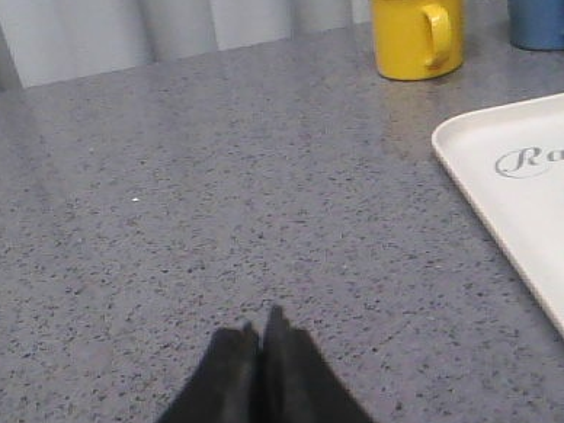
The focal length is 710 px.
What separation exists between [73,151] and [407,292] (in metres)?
0.322

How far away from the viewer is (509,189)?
392 mm

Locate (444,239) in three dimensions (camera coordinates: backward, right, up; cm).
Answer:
(-36.5, 8.2, -1.4)

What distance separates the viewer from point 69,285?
38.5 cm

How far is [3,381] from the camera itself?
0.324 metres

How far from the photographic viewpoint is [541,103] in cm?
45.5

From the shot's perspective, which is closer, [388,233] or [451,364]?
[451,364]

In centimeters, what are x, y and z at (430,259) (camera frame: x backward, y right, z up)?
(-35.0, 7.3, -2.3)

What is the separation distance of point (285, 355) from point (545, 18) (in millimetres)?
514

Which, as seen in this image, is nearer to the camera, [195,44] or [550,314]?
[550,314]

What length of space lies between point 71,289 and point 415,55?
0.314 m

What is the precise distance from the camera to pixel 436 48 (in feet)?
1.722

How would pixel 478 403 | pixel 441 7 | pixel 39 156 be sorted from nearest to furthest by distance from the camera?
pixel 478 403
pixel 441 7
pixel 39 156

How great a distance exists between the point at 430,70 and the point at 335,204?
0.625 ft

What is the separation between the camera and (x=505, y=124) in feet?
1.498

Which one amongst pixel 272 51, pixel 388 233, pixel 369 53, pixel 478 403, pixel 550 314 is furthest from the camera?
pixel 272 51

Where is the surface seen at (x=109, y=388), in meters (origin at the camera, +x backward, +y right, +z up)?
(-0.307, -0.075, -0.077)

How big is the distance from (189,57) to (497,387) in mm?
530

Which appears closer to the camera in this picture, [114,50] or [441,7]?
[441,7]

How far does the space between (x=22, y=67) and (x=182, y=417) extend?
0.682m

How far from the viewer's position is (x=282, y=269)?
364 millimetres

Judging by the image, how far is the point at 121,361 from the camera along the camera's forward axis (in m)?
0.323

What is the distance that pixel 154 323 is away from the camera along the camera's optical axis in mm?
342
